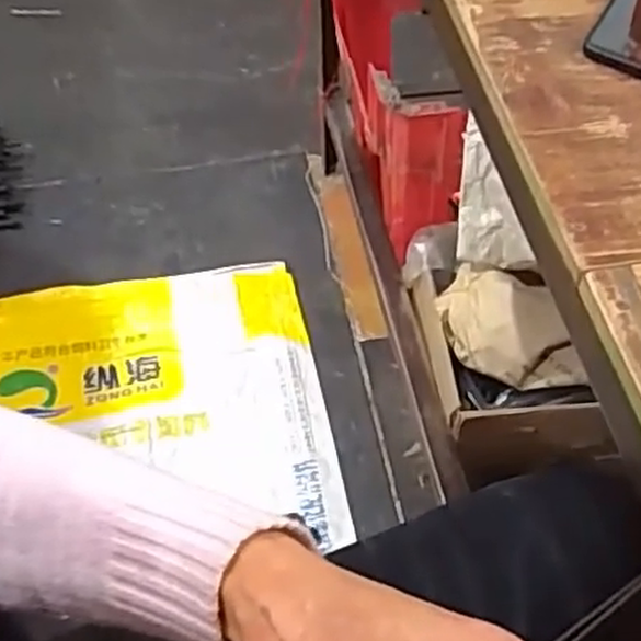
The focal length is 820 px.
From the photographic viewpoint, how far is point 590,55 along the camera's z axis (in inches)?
22.05

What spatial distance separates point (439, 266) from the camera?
1.09m

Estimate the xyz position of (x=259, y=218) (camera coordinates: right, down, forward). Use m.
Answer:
(-0.098, -0.175, 1.448)

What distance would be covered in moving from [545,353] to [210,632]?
772 millimetres

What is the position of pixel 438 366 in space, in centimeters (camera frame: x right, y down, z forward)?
(15.2, 5.8, 103.1)

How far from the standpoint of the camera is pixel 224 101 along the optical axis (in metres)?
1.60

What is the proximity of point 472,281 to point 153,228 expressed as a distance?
63.6 centimetres

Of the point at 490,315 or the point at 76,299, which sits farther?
the point at 76,299

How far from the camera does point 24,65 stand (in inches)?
65.01

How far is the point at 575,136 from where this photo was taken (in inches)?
20.16

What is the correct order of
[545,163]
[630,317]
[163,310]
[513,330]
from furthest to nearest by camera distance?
[163,310]
[513,330]
[545,163]
[630,317]

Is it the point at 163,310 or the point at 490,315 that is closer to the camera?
the point at 490,315

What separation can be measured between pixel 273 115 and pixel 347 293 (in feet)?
1.32

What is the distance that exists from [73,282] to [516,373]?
753 mm

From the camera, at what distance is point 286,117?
5.031 ft

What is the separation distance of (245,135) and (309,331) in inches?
16.71

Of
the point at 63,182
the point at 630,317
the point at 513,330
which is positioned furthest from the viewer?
the point at 63,182

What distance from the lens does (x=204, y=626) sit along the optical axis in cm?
28.5

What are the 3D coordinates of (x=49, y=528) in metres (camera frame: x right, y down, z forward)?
(-0.097, 0.076, 0.326)

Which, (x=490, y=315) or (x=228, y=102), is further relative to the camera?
(x=228, y=102)

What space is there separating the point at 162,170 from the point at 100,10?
1.586 feet

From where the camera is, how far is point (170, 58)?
5.614ft

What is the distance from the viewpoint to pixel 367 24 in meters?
1.23
